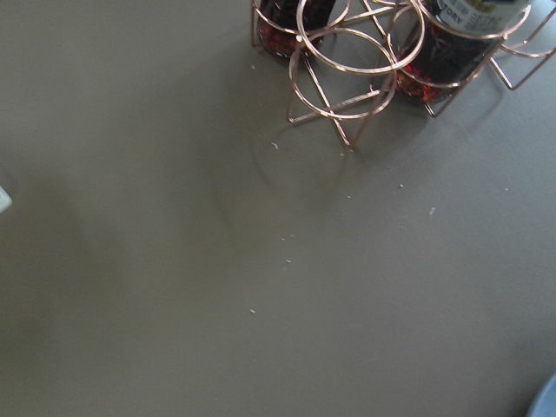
the surface at (507, 319) observed depth:
328 millimeters
the surface at (472, 165) distance from lens:
367 millimeters
lens-to-surface at (512, 221) distance:
354 millimeters
range to the surface at (241, 172):
353 millimeters
the surface at (334, 73) distance to camera:
387 millimeters
